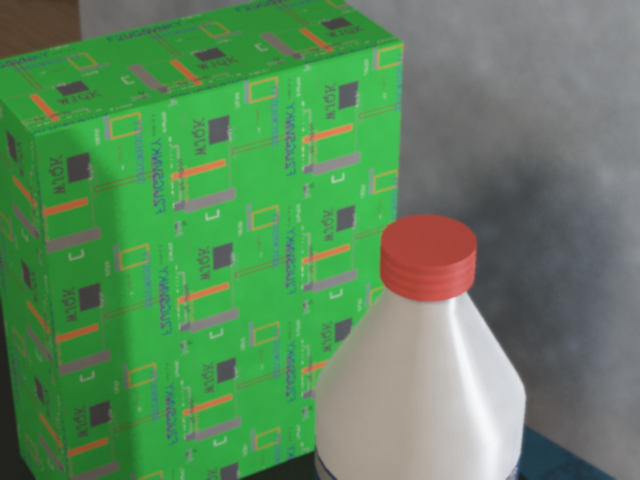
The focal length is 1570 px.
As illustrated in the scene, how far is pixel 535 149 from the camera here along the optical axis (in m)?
1.271

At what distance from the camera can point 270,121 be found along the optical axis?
60.4 cm

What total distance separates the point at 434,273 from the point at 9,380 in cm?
33.1

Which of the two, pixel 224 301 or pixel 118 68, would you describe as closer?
pixel 118 68

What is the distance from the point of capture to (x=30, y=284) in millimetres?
610

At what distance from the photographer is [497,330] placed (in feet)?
4.557

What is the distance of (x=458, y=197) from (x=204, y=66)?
0.780 metres

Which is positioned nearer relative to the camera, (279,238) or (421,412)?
(421,412)

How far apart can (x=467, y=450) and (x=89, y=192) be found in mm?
175

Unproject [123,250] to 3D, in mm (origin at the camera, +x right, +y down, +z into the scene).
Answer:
(-75, 4, 597)

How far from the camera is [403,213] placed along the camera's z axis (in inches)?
55.96

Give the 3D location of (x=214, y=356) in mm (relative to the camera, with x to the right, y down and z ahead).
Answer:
(-44, 48, 647)

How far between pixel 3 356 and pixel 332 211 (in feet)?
0.696

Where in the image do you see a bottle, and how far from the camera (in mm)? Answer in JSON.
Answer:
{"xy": [420, 372], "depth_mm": 492}

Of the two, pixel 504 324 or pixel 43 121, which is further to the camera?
pixel 504 324

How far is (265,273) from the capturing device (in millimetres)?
640

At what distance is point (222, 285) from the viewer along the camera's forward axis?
0.631 metres

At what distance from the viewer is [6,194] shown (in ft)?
1.985
